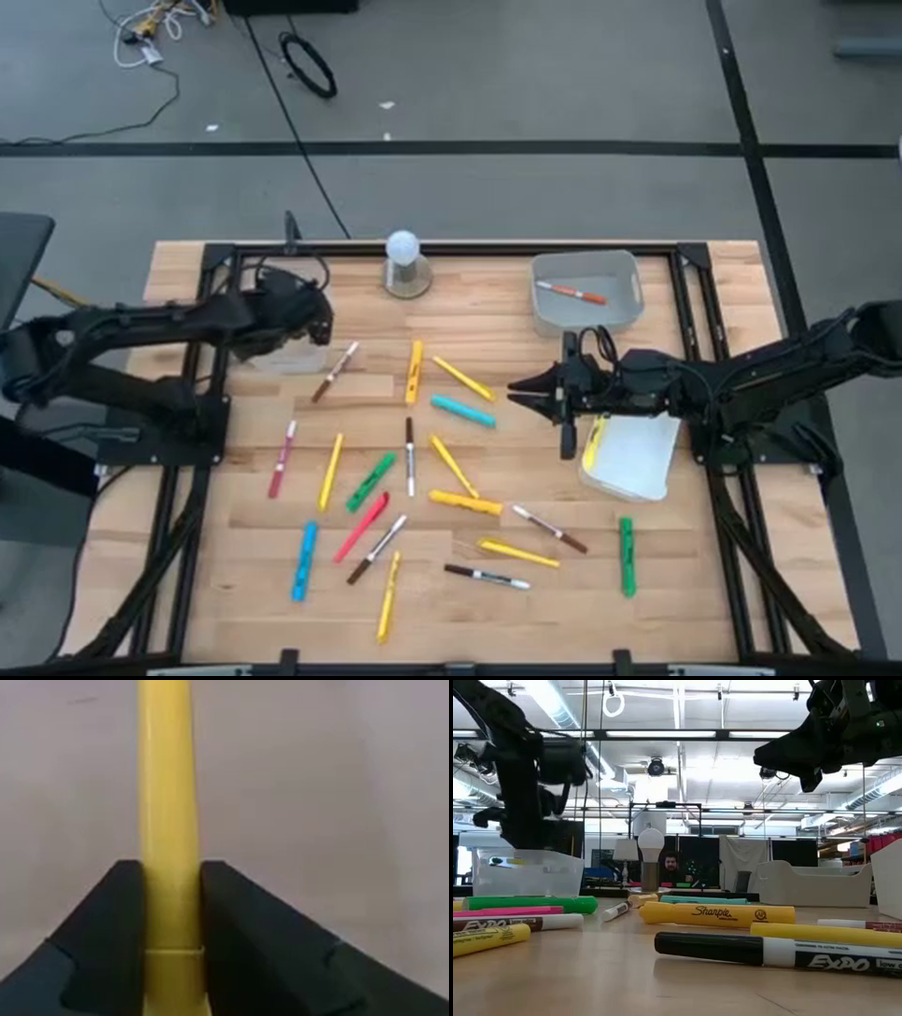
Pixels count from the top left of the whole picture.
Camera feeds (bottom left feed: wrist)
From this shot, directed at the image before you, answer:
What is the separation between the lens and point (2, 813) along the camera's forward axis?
7.11 inches

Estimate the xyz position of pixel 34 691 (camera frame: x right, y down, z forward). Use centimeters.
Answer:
(-5.8, -4.8, 18.8)

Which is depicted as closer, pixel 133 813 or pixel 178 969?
pixel 178 969

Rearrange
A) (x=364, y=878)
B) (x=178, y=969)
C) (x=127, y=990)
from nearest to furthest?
(x=127, y=990) → (x=178, y=969) → (x=364, y=878)

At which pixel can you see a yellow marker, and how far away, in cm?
(163, 702), 10.6 cm

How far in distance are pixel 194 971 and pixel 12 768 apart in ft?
0.369

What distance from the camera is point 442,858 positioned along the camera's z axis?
177 mm

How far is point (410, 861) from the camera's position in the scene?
6.96 inches

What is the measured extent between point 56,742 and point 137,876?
10.0 cm

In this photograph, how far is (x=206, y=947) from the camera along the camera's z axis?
99 millimetres

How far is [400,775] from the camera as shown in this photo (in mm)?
181

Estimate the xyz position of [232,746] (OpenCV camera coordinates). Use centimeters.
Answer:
(0.2, -2.9, 18.3)

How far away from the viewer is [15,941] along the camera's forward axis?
0.174 metres

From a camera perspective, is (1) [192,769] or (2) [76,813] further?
(2) [76,813]

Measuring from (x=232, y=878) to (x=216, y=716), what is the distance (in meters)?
0.095

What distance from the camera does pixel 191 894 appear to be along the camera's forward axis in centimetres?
10.0

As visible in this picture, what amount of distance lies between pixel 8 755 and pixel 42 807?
0.020 metres

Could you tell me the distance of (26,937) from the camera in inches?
6.85
